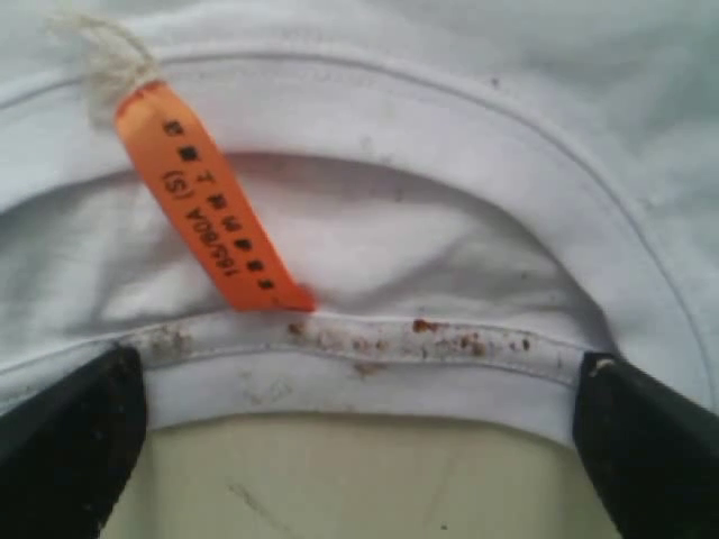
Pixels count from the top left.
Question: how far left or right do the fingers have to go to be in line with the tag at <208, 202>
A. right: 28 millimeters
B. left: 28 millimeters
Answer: B. left: 28 millimeters

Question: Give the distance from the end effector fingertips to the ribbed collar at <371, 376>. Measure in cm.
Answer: 0.4 centimeters.

